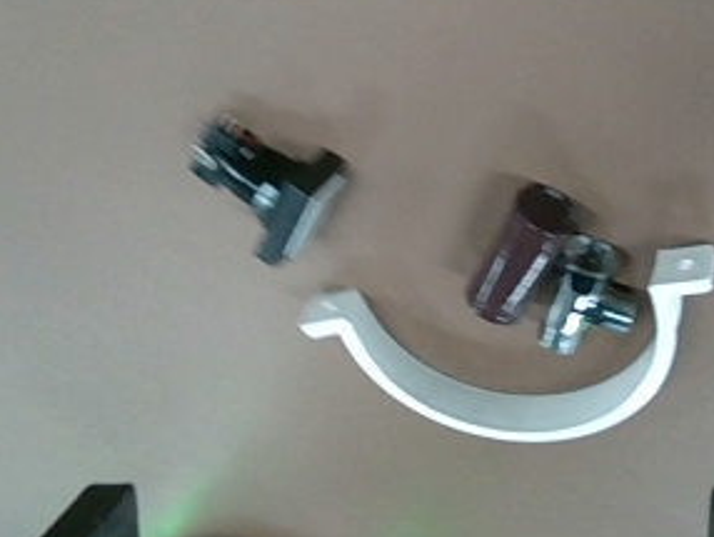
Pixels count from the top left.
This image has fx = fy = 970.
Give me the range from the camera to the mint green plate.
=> Not in view.
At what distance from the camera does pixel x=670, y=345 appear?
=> 41.1 centimetres.
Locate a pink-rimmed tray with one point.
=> No pink-rimmed tray visible.
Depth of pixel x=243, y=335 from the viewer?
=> 53.1 centimetres.
